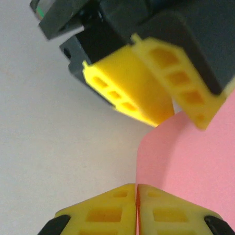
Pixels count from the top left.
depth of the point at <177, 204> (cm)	7.0
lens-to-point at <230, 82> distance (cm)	7.4
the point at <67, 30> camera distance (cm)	10.7
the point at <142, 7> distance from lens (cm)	6.0
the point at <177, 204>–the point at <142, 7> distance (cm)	6.5
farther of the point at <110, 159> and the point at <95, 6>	point at <110, 159>
